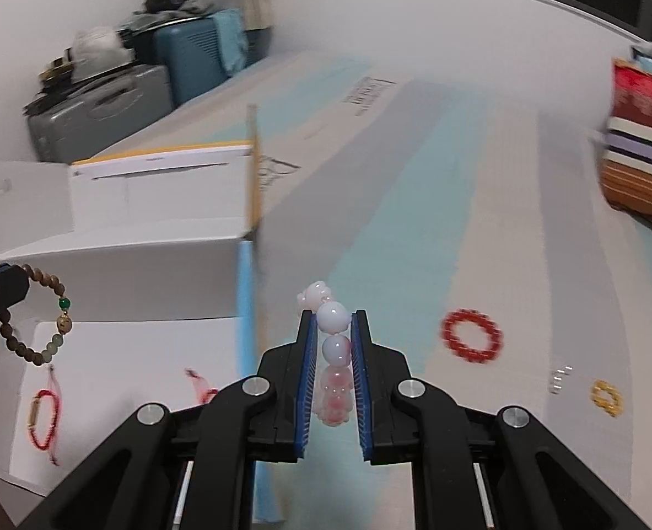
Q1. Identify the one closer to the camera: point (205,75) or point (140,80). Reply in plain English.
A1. Comparing how far point (205,75) and point (140,80) are from the camera, the nearer is point (140,80).

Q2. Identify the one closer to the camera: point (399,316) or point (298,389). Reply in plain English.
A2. Comparing how far point (399,316) and point (298,389) are from the camera, the nearer is point (298,389).

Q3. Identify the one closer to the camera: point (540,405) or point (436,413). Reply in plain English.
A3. Comparing how far point (540,405) and point (436,413) are from the camera, the nearer is point (436,413).

